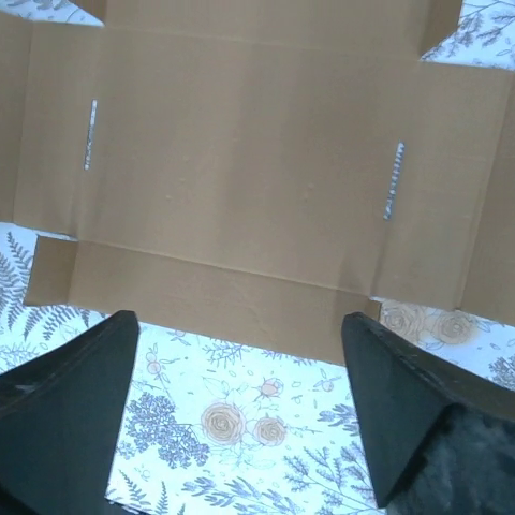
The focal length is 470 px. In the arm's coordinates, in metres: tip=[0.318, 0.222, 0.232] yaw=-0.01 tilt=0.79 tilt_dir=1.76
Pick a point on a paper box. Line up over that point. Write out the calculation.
Paper box: at (178, 134)
Going straight down, the gripper lands at: (298, 256)
Gap right in the picture ≈ -0.100 m
Gap up in the picture ≈ 0.100 m
Picture right, in the arm's axes = (cos(yaw), sin(yaw)) = (cos(-0.01), sin(-0.01)) = (1.000, -0.010)
Picture up, in the arm's axes = (-sin(yaw), cos(yaw)) = (0.010, 1.000)
Move = gap right · picture right + gap up · picture up = -0.100 · (1.000, -0.010) + 0.100 · (0.010, 1.000) = (-0.099, 0.101) m
Target = tip + move = (0.318, 0.222) + (-0.099, 0.101) = (0.219, 0.323) m
Length of the move = √((-0.099)² + 0.101²) = 0.141 m
Lined up to begin with (within 0.02 m)? 0.141 ≥ 0.02, so no
